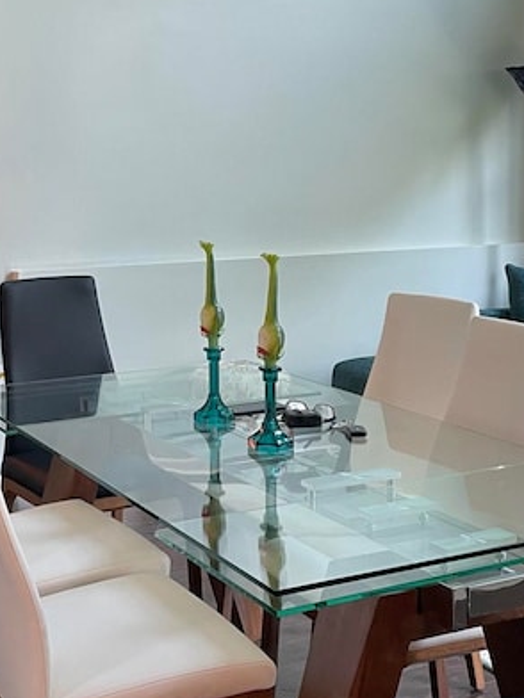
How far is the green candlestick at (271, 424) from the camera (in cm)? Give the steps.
Edge pixels: (270, 365), (270, 461)
Actual size ≈ 21.8 cm
Size in pixels = 461 − 365 = 96 px
Focal length ≈ 1100 px
Depth = focal length × actual size / size in pixels = 1100 × 21.8 / 96 = 249.8 cm
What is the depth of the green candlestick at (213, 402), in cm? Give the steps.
Edge pixels: (213, 346), (213, 434)
Actual size ≈ 22.1 cm
Size in pixels = 434 − 346 = 88 px
Depth = focal length × actual size / size in pixels = 1100 × 22.1 / 88 = 276.2 cm
